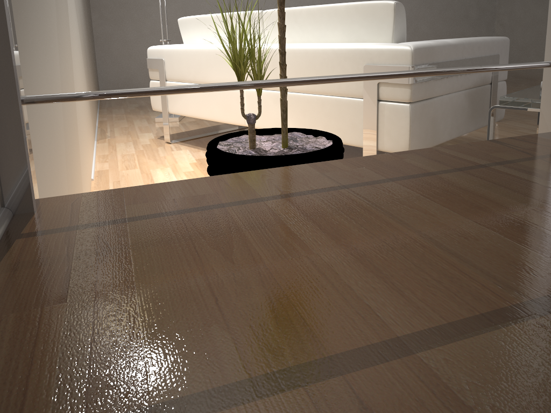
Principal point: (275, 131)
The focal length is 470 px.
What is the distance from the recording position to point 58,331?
11.4 inches

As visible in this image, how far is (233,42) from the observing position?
120 centimetres

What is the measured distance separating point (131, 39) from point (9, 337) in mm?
5776

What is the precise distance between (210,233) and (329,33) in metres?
1.69

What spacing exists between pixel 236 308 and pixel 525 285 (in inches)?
7.9

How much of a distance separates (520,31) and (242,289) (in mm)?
7853

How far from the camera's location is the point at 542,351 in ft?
0.85

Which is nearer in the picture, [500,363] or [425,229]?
[500,363]

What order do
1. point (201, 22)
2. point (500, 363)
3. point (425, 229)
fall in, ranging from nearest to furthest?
point (500, 363), point (425, 229), point (201, 22)

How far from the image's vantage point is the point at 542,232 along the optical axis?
407 mm

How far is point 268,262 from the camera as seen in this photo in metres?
0.37

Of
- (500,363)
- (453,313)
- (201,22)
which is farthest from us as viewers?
(201,22)

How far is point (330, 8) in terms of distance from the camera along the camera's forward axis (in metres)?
1.97

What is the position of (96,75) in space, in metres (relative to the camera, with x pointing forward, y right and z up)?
(4.80, -1.83, 0.57)

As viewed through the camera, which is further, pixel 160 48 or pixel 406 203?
pixel 160 48

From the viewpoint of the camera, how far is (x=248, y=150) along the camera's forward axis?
1.23m

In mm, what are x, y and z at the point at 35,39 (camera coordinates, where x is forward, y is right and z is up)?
(852, -433, 166)

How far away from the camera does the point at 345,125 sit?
6.06 ft

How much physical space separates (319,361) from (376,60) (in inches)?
60.2

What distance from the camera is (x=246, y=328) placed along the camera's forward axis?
29cm

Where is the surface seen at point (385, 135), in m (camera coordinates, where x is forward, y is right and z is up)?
(1.72, 0.40, -0.02)

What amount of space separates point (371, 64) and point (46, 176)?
47.9 inches
